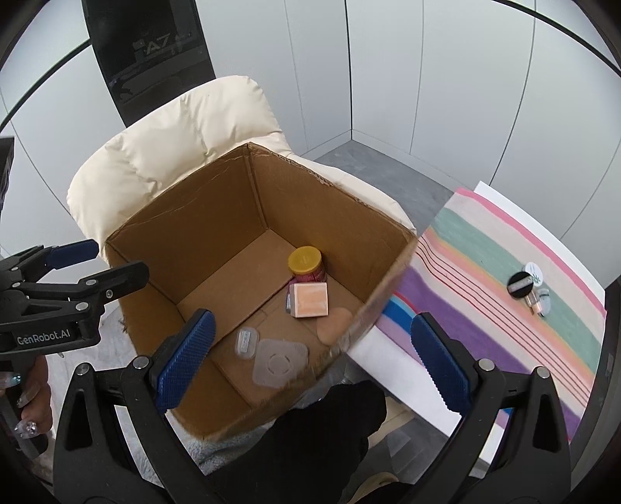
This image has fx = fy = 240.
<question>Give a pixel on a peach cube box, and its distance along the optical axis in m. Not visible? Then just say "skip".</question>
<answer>[311, 299], 0.35 meters</answer>
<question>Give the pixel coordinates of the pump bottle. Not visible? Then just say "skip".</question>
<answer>skip</answer>
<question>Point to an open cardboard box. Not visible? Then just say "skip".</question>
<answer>[186, 233]</answer>
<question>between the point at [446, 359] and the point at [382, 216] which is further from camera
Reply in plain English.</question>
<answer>As for the point at [446, 359] and the point at [382, 216], the farther away is the point at [382, 216].</answer>
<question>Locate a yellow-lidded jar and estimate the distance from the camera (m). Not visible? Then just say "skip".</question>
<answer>[305, 263], 0.39 meters</answer>
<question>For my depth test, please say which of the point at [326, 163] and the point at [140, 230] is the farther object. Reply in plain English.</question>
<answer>As for the point at [326, 163] and the point at [140, 230], the farther away is the point at [326, 163].</answer>
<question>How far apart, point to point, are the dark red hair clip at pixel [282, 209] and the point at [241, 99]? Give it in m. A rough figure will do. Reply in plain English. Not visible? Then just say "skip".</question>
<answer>skip</answer>
